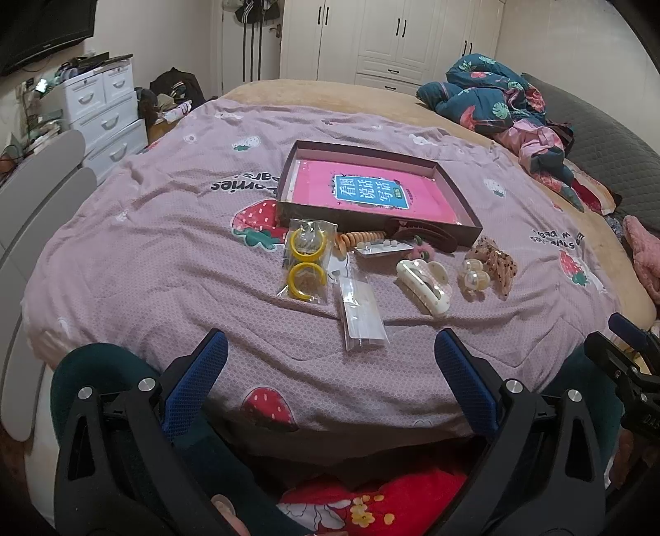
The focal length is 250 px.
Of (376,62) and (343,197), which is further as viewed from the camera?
(376,62)

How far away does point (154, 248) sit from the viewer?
0.881 feet

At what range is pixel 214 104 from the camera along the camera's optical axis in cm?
67.0

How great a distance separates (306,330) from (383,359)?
77mm

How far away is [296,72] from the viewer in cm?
209.6

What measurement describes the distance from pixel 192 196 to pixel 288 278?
238 mm

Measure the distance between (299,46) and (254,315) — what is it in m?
2.79

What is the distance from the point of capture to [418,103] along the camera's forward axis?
129.3cm

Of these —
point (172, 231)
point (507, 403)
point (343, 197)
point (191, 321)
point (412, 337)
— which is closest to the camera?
point (507, 403)

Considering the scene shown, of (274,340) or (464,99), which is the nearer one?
(274,340)

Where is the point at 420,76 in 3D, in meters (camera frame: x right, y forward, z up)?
(0.989, 2.087, 2.031)

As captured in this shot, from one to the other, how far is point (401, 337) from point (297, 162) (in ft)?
1.23

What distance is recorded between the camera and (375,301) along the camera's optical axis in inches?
10.14

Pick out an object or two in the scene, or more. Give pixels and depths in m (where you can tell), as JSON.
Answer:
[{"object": "pink strawberry quilt", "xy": [156, 255], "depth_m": 0.262}, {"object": "flat clear packet", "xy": [361, 313]}, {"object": "shallow box", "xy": [461, 198], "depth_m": 0.396}, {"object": "dark brown curved clip", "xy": [425, 231], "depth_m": 0.320}]

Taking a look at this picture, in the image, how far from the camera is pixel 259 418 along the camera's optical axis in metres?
0.18

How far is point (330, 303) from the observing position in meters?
0.25

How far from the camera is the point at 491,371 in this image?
0.239ft

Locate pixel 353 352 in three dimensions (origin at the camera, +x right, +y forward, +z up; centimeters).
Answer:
(2.2, 22.2, -8.2)
